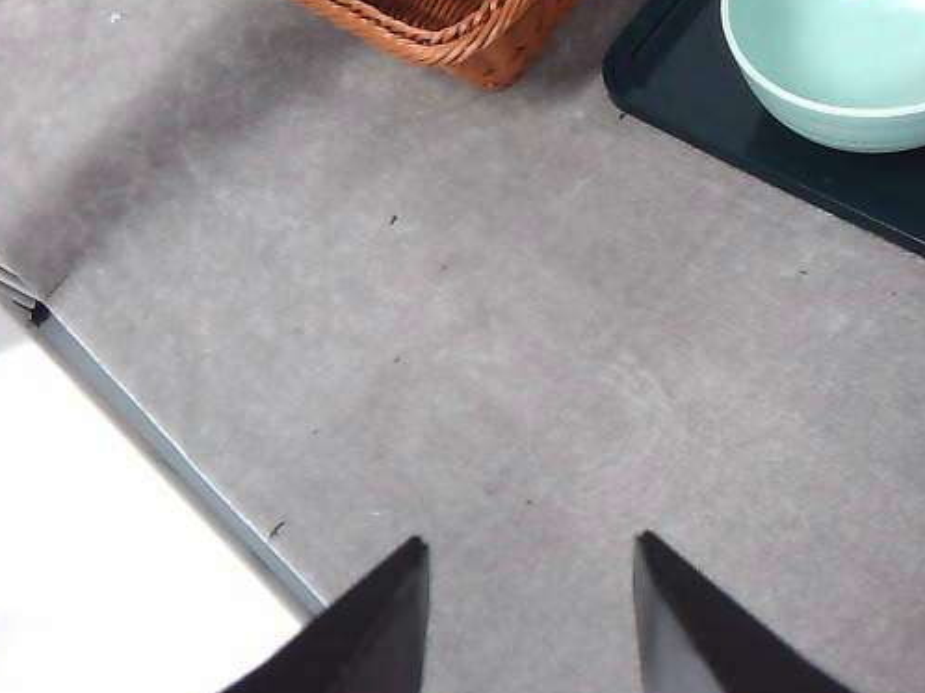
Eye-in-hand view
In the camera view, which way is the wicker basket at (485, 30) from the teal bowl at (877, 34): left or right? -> Left
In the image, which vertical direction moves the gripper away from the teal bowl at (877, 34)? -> Down
